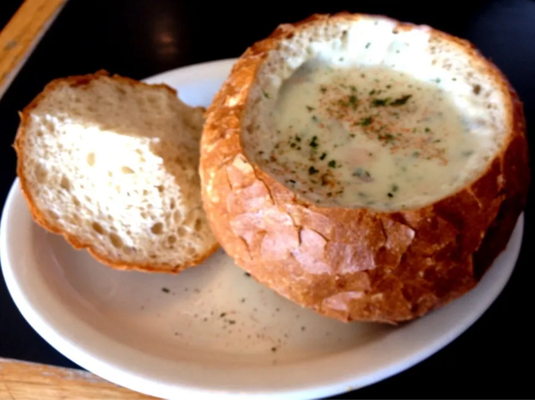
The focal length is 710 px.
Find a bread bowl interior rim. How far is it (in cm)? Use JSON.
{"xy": [396, 57], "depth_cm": 35.0}
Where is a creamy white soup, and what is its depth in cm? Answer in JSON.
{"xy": [365, 137], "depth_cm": 32.3}
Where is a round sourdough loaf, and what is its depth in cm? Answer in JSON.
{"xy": [318, 187], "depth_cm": 30.6}
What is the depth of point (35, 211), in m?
0.348
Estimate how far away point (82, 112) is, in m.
0.376
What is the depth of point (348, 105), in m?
0.336
